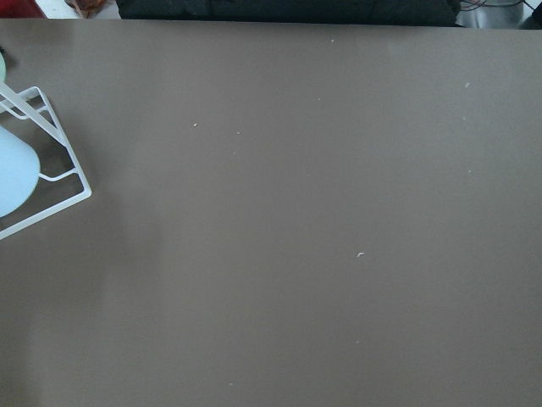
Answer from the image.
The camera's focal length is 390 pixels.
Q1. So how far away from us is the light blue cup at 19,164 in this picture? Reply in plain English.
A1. 30.1 cm or so.

